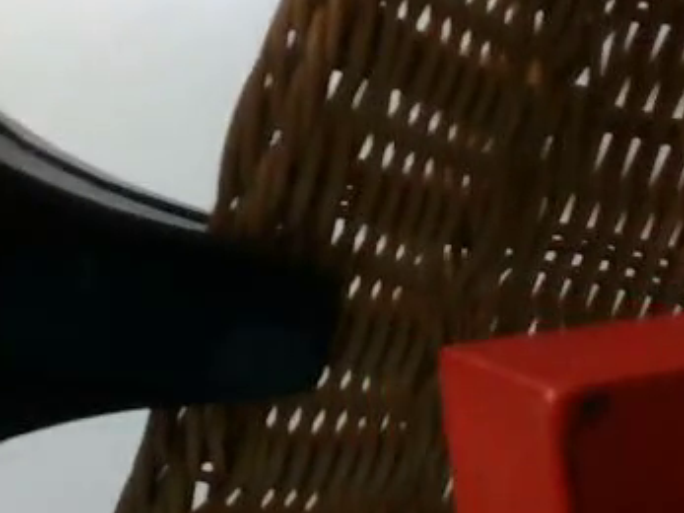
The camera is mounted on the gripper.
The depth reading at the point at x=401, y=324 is 24.0 cm.
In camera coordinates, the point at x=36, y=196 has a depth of 18.2 cm.
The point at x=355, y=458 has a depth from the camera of 24.4 cm.
